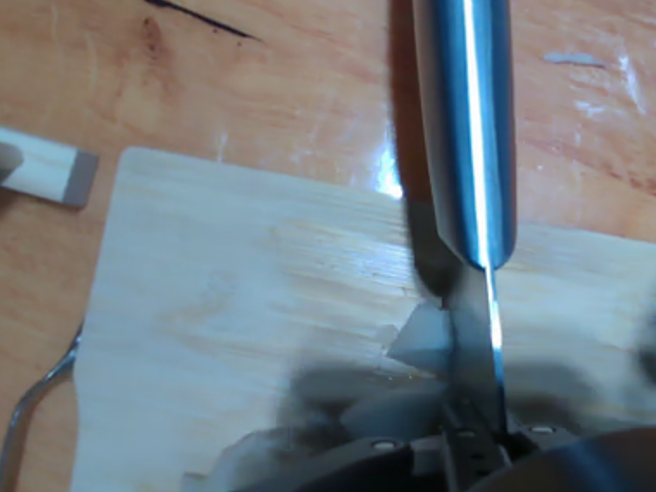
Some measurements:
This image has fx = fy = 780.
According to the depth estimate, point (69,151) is 263 mm from the camera.
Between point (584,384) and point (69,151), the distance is 186 mm.
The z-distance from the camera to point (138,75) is 284 mm.
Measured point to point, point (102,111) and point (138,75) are 19 mm apart.
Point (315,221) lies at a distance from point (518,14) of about 104 mm.
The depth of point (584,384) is 252 mm.
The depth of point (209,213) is 262 mm.
